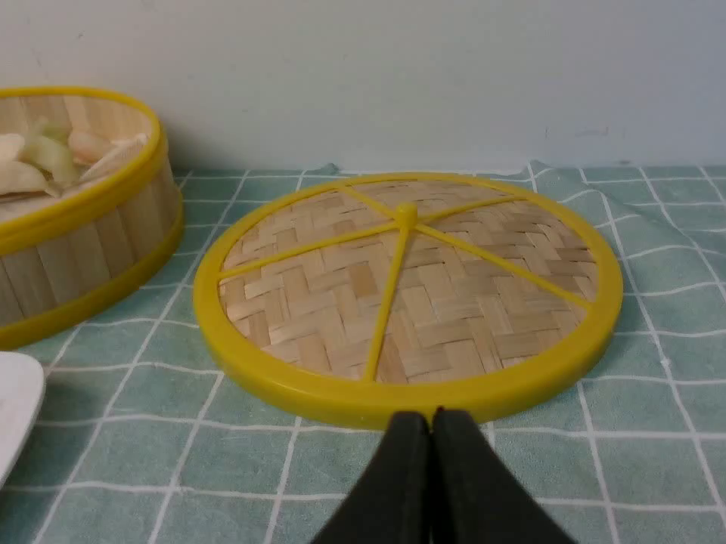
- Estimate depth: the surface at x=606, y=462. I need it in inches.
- Maybe 12 in.
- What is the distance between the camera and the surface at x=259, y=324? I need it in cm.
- It's about 38 cm away.
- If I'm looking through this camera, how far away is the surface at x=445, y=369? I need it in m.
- The surface at x=445, y=369 sits about 0.34 m away.
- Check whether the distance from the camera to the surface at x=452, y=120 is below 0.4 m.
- nope
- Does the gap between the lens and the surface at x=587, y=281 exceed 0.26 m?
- yep
